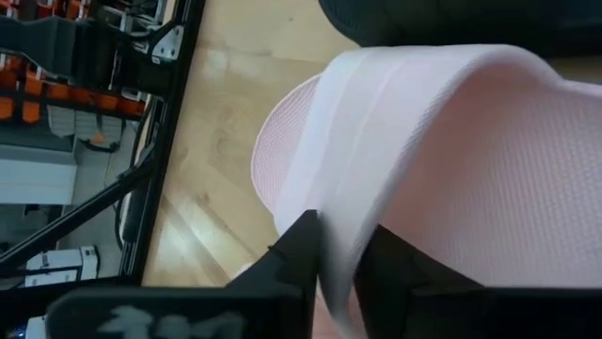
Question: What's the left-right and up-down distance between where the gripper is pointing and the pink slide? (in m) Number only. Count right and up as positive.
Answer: (0.063, 0.008)

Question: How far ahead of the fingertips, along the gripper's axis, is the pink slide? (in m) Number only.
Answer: 0.008

